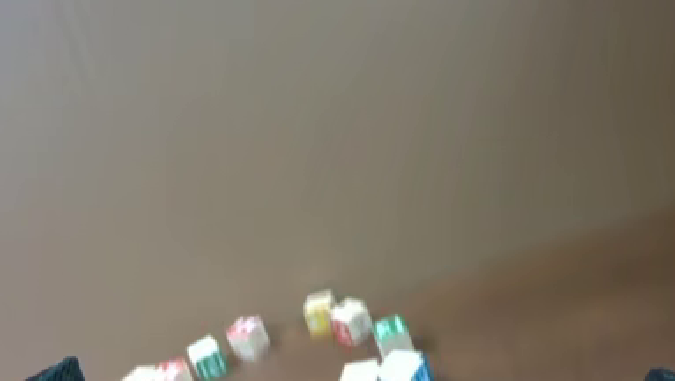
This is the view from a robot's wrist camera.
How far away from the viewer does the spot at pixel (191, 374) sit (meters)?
0.608 m.
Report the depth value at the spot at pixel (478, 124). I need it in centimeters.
60.3 cm.
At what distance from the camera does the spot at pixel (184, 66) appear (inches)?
23.2 in.
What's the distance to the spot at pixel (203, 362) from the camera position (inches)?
23.5 in.
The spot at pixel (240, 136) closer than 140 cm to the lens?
Yes.
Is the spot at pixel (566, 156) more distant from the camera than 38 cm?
Yes.
